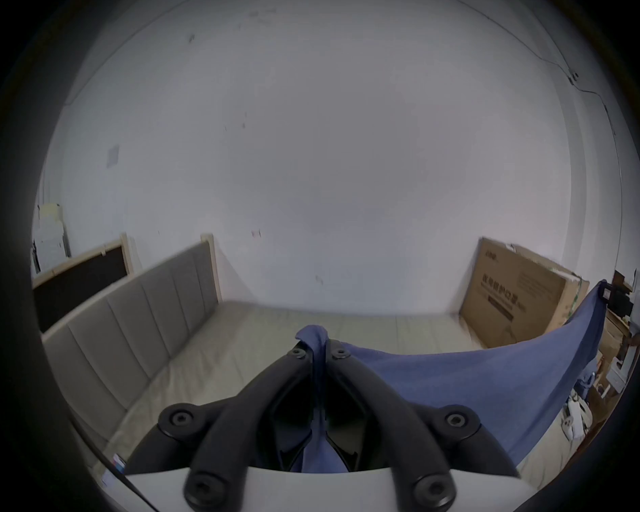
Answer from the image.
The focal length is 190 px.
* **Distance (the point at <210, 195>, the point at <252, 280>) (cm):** 52.1
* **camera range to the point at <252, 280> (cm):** 101.8
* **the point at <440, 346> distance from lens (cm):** 73.3
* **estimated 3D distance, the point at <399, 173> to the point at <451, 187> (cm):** 30.2
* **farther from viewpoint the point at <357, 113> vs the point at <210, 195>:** point at <210, 195>
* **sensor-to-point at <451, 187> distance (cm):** 79.0
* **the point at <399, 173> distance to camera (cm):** 79.9
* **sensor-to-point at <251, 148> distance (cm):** 80.4
